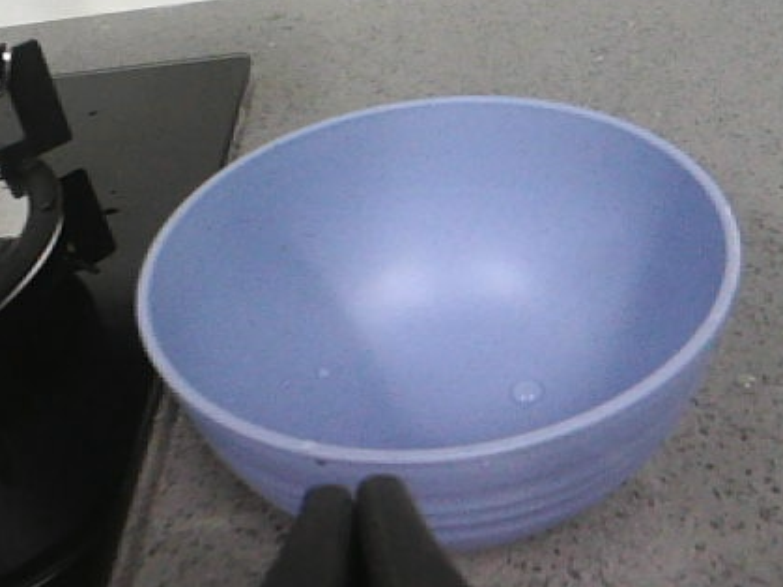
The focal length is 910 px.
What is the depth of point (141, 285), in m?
0.237
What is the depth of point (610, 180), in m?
0.269
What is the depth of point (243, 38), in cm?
53.9
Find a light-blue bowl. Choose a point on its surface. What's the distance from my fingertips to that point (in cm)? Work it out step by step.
Where the fingertips would meet: pixel (364, 548), depth ≈ 11.7 cm
Light-blue bowl: pixel (460, 296), depth ≈ 30.8 cm
Forward = object depth - fingertip depth = 30.8 - 11.7 = 19.1 cm
Right of the fingertips ≈ 3.4 cm
Down from the fingertips ≈ -3.3 cm
Total distance = √(forward² + right² + down²) = √(19.1² + 3.4² + (-3.3)²) = 19.7 cm
